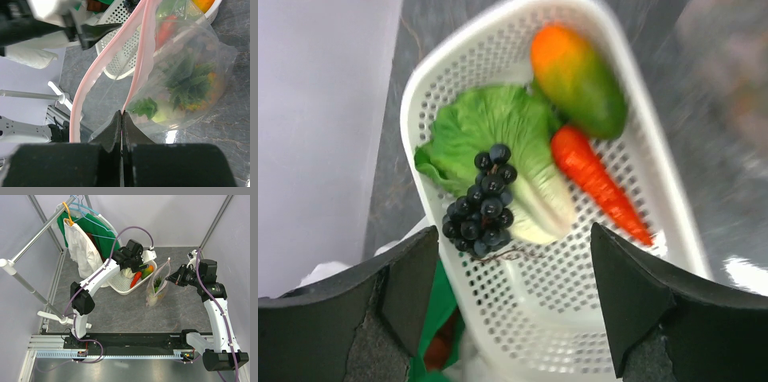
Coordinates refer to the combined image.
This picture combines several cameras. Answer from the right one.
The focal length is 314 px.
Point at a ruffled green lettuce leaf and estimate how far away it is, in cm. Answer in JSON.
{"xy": [497, 127], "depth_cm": 27.9}
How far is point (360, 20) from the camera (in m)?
0.402
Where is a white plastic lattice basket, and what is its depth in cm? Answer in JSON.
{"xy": [406, 119], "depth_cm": 33.6}
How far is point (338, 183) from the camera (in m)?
0.468
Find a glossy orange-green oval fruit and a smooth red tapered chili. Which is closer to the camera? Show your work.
Glossy orange-green oval fruit: pixel (577, 68), depth ≈ 26.5 cm
Smooth red tapered chili: pixel (597, 183), depth ≈ 30.5 cm
Depths: 26.5 < 30.5
Closer to the camera: glossy orange-green oval fruit
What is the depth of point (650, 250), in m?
0.318
